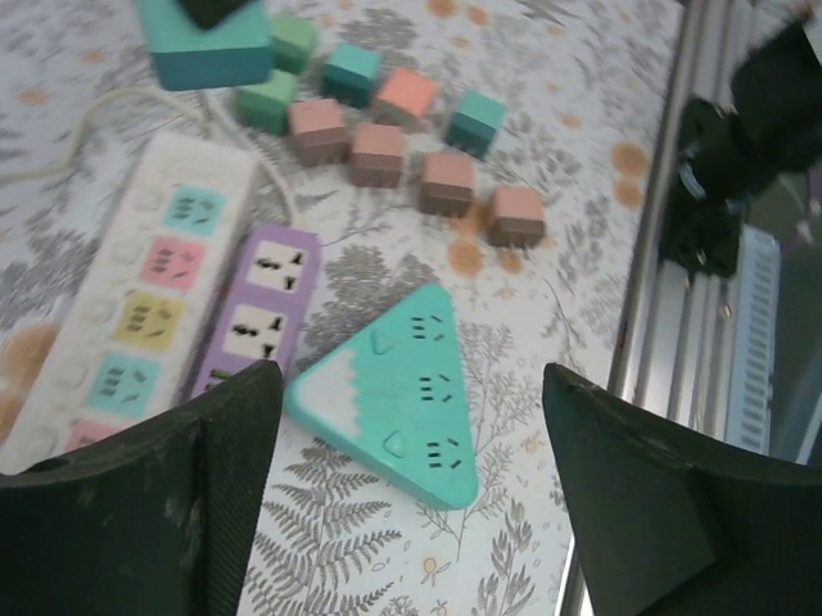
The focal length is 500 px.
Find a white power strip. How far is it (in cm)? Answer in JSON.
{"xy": [123, 352], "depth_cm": 30.8}
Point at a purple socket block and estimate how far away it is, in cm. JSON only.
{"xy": [263, 308], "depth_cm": 33.3}
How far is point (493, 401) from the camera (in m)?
0.369
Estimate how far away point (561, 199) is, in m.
0.445
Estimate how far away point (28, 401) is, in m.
0.289
